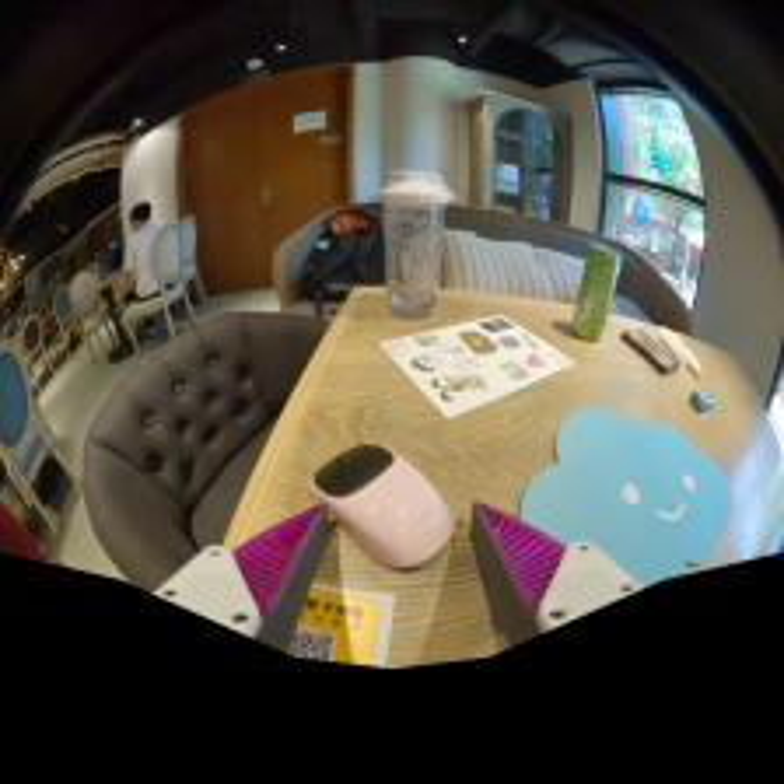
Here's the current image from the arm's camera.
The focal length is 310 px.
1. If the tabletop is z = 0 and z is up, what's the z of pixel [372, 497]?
Roughly 44 mm.
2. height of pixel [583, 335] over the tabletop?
Roughly 0 mm.
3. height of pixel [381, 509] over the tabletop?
Roughly 41 mm.
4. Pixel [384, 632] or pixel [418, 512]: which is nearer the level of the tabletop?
Pixel [384, 632].
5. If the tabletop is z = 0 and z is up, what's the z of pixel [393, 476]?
Roughly 44 mm.
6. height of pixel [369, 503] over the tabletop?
Roughly 43 mm.
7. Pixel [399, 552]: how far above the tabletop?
Roughly 26 mm.
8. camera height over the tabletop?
Roughly 196 mm.
